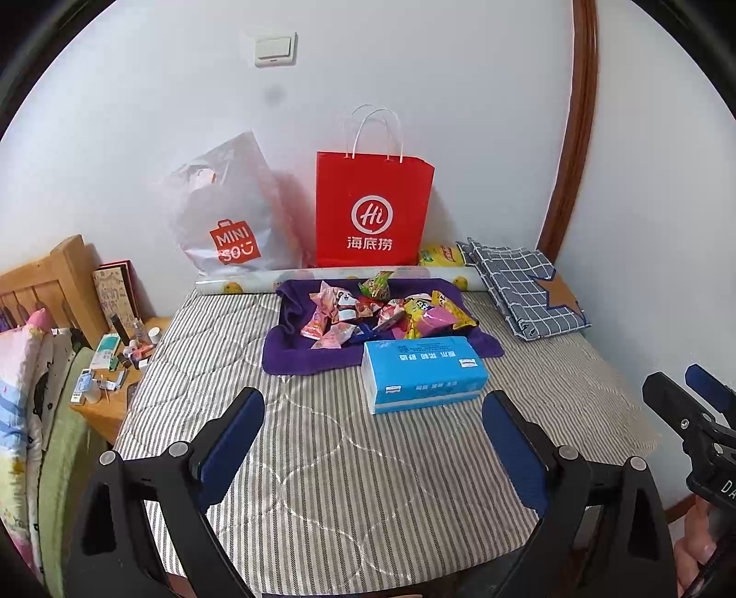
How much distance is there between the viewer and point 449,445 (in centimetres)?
31.7

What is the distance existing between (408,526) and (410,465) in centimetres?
7.7

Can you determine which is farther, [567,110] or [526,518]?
[567,110]

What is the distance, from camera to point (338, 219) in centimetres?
55.6

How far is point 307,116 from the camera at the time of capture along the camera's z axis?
49.2cm

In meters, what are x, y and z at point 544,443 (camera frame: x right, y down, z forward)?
(0.054, 0.041, 0.070)

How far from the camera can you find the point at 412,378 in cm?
33.4

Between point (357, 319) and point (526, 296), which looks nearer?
point (357, 319)

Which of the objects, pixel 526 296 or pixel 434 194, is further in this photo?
pixel 434 194

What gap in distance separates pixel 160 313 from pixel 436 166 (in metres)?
0.92

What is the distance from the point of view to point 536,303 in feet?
1.87

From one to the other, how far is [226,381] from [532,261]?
764mm

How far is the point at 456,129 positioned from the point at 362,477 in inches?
28.12

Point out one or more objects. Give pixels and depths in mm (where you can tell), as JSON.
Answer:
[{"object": "purple cloth", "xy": [294, 353], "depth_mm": 378}, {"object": "white plastic bag", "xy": [226, 215], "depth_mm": 460}, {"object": "red paper bag", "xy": [371, 212], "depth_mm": 553}, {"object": "striped table", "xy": [321, 461], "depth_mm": 287}, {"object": "blue tissue pack", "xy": [424, 373], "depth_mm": 341}, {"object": "cluttered wooden stand", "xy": [109, 367]}]

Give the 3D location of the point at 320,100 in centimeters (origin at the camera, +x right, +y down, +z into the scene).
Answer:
(-11.4, -45.4, 47.4)

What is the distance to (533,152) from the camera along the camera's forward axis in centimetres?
59.9

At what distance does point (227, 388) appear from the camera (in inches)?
13.95

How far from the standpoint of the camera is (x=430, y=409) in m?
0.37
